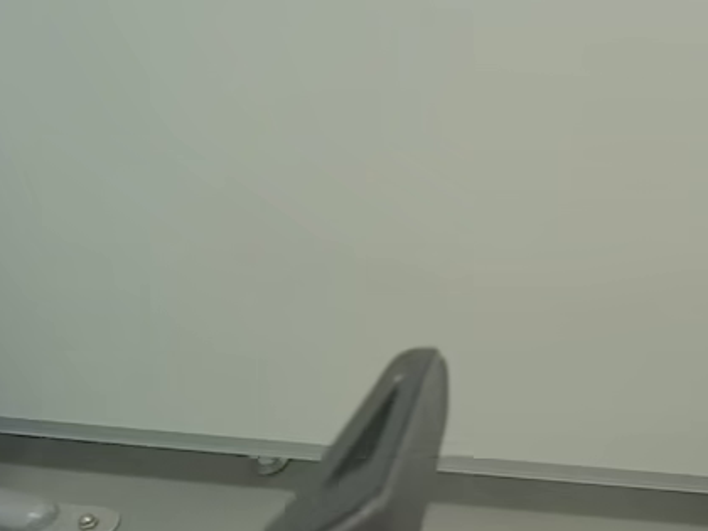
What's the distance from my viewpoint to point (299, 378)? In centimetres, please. 78.8 centimetres
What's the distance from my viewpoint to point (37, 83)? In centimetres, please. 73.4 centimetres
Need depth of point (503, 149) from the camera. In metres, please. 0.630 metres
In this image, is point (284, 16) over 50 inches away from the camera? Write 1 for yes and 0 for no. 0
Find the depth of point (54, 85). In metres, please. 0.731 metres
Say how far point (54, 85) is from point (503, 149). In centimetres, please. 35.6 centimetres
